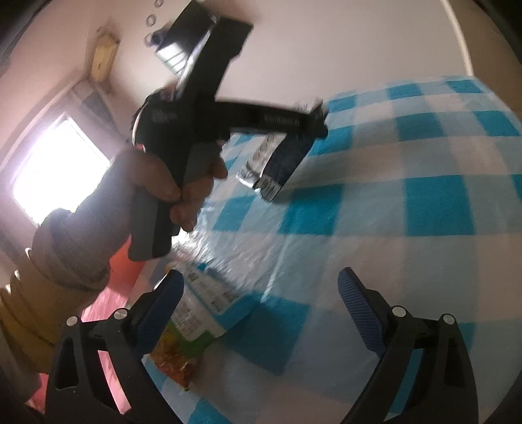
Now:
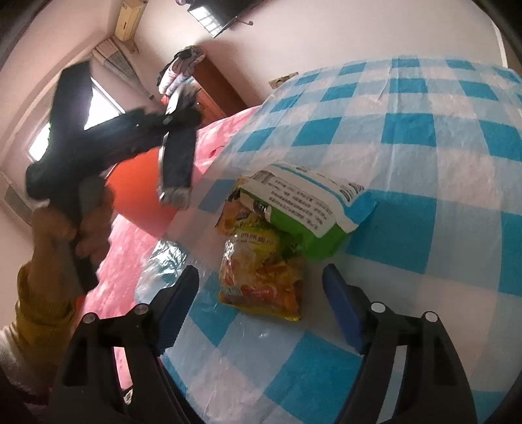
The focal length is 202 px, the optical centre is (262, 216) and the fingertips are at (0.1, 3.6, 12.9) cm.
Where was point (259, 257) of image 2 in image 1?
[168, 343]
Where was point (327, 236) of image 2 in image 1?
[197, 340]
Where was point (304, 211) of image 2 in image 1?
[182, 320]
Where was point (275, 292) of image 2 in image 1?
[171, 370]
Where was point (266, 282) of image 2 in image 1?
[169, 363]
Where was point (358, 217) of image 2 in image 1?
[230, 322]
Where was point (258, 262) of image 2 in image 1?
[168, 346]
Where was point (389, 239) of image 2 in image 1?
[257, 341]
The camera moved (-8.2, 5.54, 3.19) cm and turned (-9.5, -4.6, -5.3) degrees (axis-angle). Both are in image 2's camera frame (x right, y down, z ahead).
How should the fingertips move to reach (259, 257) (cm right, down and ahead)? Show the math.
Match in image 1: (168, 343)
Lens distortion: too large to triangulate
Depth: about 13.2 cm
Right of the camera = (x - centre x) * depth / focal length = (259 - 262) * 13.2 / 202 = -0.2 cm
Down from the camera = (y - centre y) * depth / focal length = (257 - 216) * 13.2 / 202 = 2.7 cm
Offset = (right, down, depth) - fingertips = (-0.2, 2.7, 13.2) - (0.1, 3.6, 12.9) = (-0.3, -0.9, 0.3) cm
Between the fingers? yes
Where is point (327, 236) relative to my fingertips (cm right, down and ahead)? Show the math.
Match in image 1: (197, 340)
Lens distortion: too large to triangulate
Depth: about 11.0 cm
Right of the camera: about 3.7 cm
Down from the camera: about 1.2 cm
Offset = (right, down, depth) - fingertips = (3.7, 1.2, 11.0) - (0.1, 3.6, 12.9) = (3.6, -2.4, -1.9) cm
Between the fingers? no
